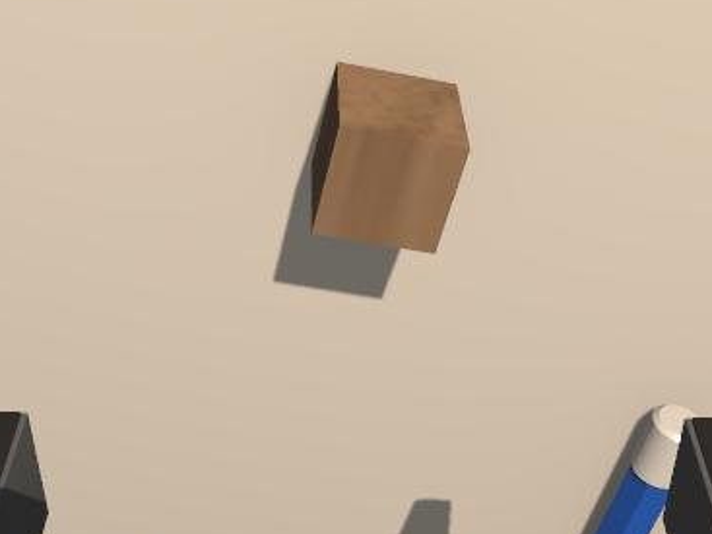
viewer distance to the cube seen at (387,158): 18.4 centimeters
sensor-to-point (621,101) distance: 20.3 centimeters
real distance the cube seen at (387,158) to point (648,496): 10.5 centimeters
d(point (130,243), point (621,101)): 9.0 centimeters
point (138,437) distance from viewpoint: 24.8 centimeters
